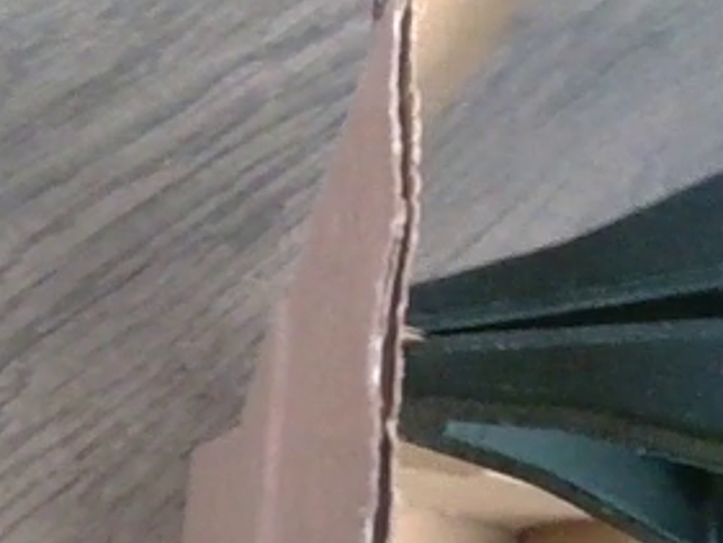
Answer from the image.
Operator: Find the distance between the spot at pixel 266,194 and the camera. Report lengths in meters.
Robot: 0.296 meters
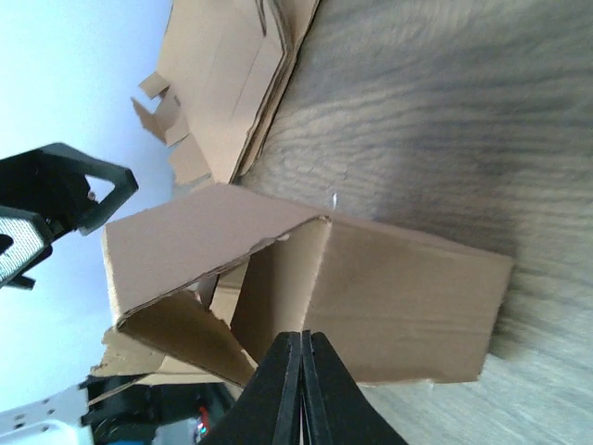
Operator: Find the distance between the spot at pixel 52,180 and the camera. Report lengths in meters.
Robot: 0.247 meters
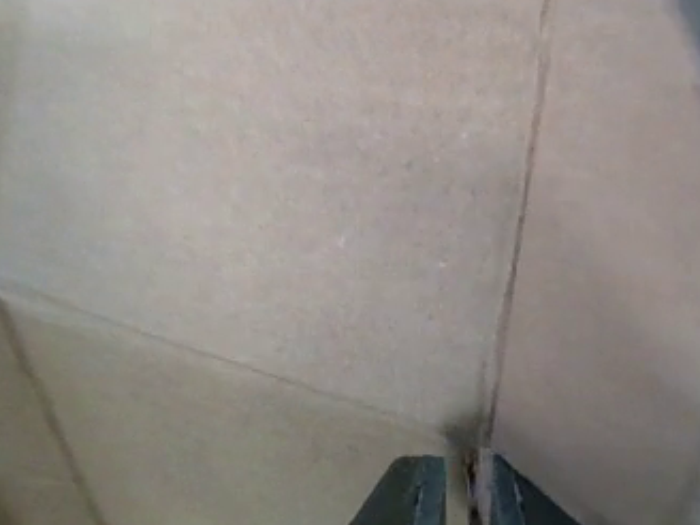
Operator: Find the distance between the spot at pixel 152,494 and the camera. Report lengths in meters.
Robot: 0.167 meters
